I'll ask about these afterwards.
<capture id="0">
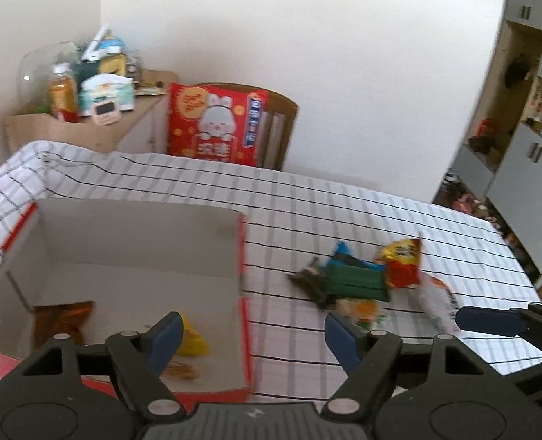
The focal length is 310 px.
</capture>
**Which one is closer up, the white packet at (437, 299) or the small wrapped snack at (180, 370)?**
the small wrapped snack

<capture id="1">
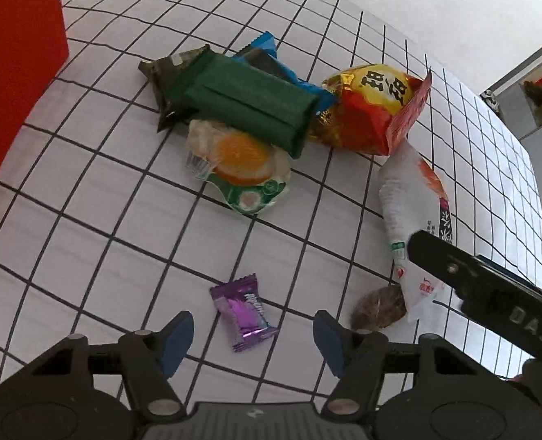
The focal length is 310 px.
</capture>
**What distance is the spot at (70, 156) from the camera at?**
167 mm

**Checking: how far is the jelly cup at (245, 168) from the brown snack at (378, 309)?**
115 mm

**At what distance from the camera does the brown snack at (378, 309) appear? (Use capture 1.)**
173 mm

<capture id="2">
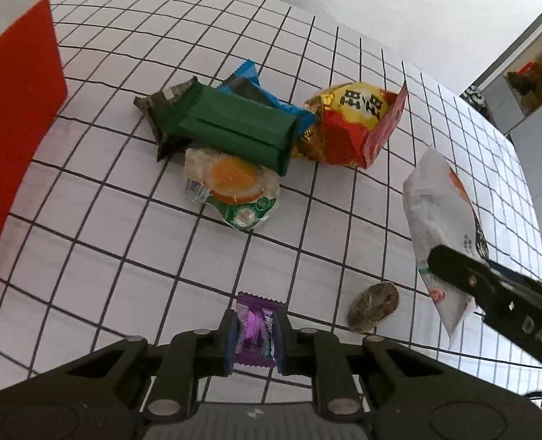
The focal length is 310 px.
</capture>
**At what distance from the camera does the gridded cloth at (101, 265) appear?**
176 mm

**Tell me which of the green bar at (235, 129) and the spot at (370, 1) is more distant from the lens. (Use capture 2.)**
the spot at (370, 1)

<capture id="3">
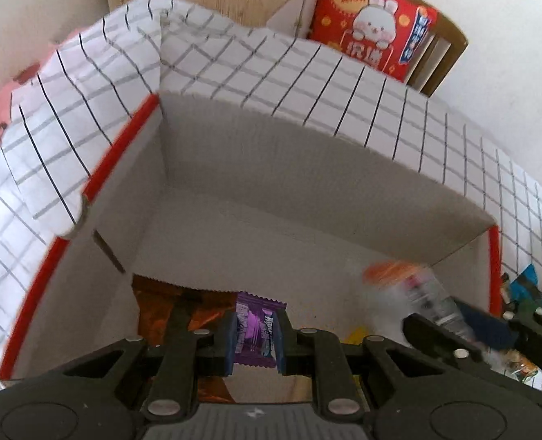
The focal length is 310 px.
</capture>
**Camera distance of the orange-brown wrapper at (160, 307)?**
189 mm

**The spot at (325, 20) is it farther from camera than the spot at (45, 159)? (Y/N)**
Y

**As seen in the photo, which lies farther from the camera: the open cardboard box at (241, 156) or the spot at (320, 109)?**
the spot at (320, 109)

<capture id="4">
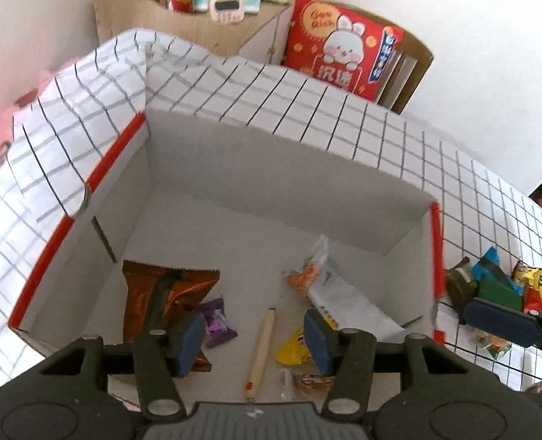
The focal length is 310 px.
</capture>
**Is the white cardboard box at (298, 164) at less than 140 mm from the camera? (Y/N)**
N

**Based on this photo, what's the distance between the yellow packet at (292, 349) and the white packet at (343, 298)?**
62 mm

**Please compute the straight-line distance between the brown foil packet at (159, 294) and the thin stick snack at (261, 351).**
100 mm

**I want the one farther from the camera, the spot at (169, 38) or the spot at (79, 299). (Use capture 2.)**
the spot at (169, 38)

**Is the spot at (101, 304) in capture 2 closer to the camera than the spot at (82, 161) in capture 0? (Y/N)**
Y

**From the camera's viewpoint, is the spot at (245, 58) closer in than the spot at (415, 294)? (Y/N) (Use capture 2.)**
N

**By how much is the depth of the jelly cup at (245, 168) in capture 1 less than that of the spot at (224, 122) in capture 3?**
34 mm

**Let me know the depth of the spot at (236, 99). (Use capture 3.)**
349 mm

